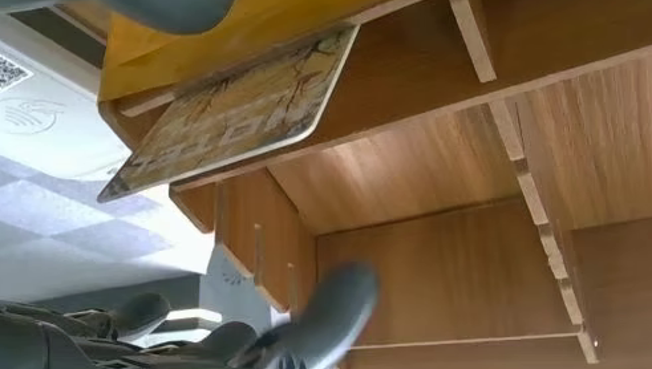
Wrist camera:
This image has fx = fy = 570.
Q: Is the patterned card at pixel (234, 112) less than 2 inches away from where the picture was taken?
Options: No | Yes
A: No
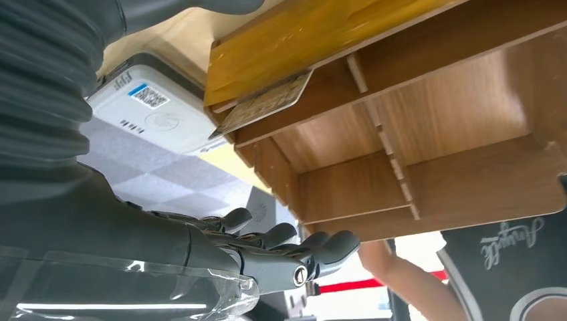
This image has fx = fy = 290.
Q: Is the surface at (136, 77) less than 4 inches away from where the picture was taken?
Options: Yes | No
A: No
